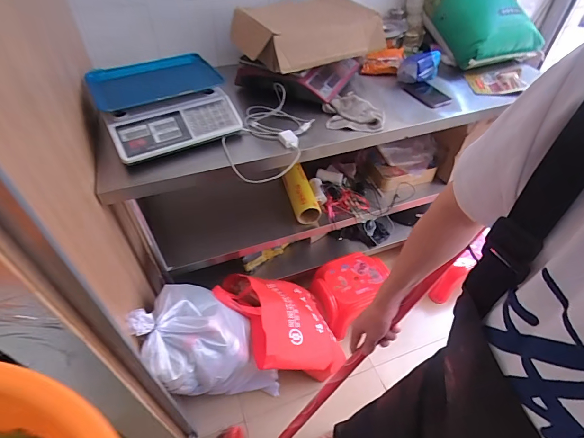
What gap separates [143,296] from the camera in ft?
3.435

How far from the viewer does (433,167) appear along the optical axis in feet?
4.301

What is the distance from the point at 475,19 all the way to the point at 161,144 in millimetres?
1046

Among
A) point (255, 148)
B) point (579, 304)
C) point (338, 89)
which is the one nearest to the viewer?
point (579, 304)

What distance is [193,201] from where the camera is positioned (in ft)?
4.388

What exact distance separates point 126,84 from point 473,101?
1.060 metres

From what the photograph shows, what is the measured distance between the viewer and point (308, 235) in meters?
1.239

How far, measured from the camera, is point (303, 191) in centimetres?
122.0

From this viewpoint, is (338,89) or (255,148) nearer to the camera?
(255,148)

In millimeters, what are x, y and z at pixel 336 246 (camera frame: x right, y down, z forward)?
(195, 122, 1531)

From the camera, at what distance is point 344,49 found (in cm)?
95.9

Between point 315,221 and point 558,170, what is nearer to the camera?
point 558,170

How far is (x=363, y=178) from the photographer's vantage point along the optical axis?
1.377 m

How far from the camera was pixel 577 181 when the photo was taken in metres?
0.183

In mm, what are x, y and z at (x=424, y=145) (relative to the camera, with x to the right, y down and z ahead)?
(522, -290, 1358)

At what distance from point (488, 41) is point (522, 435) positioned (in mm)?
1208

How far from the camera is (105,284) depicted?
77.5 cm

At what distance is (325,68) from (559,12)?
41.07 inches

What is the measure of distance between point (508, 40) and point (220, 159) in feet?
3.262

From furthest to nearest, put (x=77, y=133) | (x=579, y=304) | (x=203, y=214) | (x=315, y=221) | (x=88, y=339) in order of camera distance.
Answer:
(x=203, y=214)
(x=315, y=221)
(x=77, y=133)
(x=88, y=339)
(x=579, y=304)

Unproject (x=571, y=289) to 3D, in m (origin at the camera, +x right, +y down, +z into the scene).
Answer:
(0.146, 0.037, 0.181)

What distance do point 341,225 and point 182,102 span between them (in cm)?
69.2

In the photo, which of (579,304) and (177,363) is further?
(177,363)
